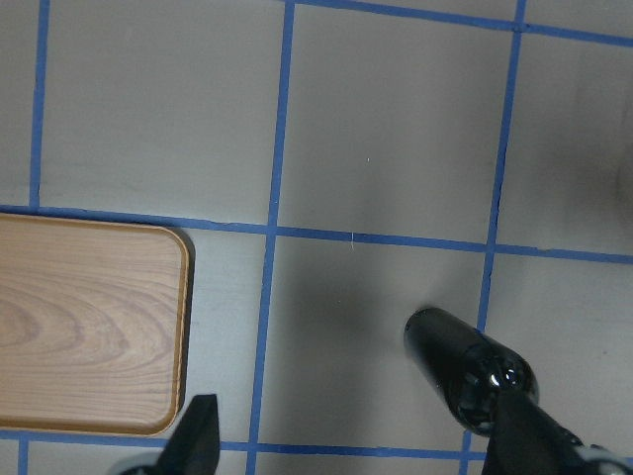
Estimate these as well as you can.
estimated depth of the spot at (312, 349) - 501 mm
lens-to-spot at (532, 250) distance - 512 mm
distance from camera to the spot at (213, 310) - 490 mm
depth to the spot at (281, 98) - 479 mm
